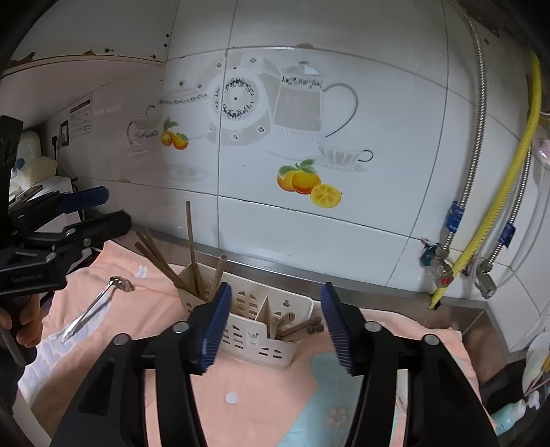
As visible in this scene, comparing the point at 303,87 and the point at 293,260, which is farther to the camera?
the point at 293,260

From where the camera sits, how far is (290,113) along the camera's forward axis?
0.845ft

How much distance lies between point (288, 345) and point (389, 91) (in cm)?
37.1

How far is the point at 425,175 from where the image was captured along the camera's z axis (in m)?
0.245

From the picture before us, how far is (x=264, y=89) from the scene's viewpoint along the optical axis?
247mm

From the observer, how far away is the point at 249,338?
0.266 m

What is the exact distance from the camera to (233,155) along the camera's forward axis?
30.8cm

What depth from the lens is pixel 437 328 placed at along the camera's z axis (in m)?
0.320

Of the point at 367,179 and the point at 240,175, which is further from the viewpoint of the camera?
the point at 240,175

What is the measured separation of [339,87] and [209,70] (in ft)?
0.647

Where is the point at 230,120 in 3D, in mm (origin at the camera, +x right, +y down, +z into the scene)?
(-66, -171, 281)

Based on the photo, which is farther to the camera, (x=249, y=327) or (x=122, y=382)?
(x=249, y=327)

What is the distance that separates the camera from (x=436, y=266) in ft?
0.827

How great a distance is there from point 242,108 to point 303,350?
1.377 ft

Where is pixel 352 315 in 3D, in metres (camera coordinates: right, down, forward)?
(0.038, 0.039, 0.092)

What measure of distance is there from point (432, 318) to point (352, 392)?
0.740ft

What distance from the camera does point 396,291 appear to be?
0.339 meters

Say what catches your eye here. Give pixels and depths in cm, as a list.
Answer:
- spoon (121, 283): 37.7 cm
- cutlery caddy (254, 330): 24.9 cm
